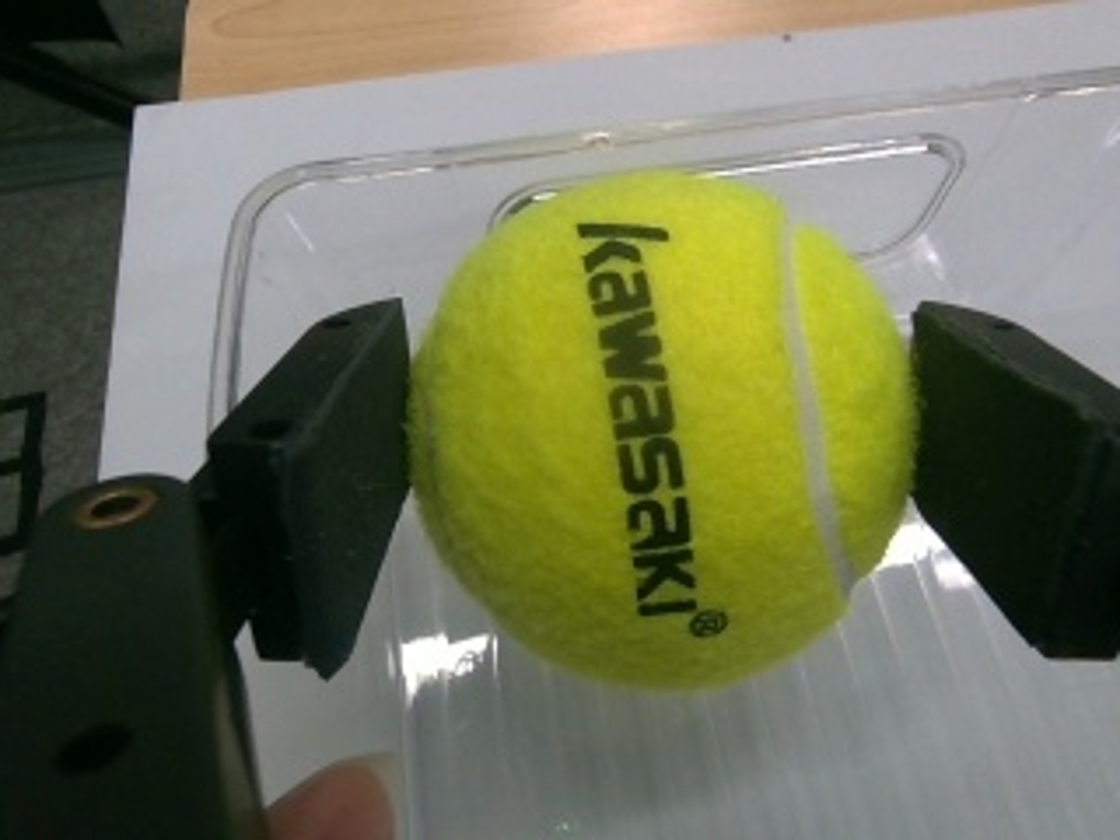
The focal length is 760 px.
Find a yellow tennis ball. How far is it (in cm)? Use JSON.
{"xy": [663, 407], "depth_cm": 6.8}
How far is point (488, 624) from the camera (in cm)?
16.1
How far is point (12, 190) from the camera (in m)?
1.057
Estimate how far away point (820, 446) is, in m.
0.071
